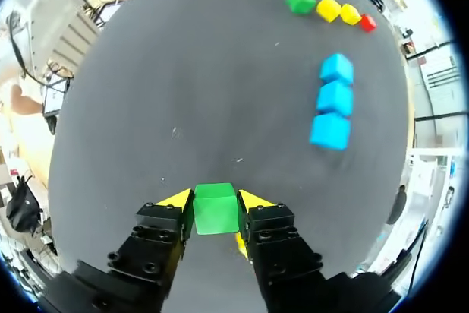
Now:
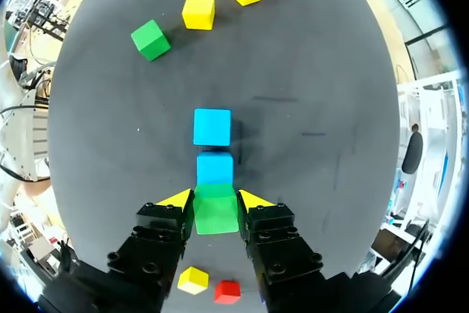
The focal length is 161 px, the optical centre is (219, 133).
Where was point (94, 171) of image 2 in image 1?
[193, 55]
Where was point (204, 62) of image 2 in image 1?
[326, 37]
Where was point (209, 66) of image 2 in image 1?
[329, 41]
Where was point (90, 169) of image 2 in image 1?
[186, 51]
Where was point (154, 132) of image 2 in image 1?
[289, 54]
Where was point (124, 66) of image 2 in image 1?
[268, 1]
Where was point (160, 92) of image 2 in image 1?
[298, 33]
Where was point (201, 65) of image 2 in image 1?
[324, 37]
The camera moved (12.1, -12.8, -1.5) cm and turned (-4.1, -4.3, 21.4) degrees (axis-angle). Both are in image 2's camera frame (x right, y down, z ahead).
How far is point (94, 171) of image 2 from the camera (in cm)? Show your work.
In image 1: (193, 55)
Lens distortion: too large to triangulate
Estimated depth ≈ 16.1 cm
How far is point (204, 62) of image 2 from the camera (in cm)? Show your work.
In image 1: (326, 37)
Lens distortion: too large to triangulate
Estimated depth ≈ 16.0 cm
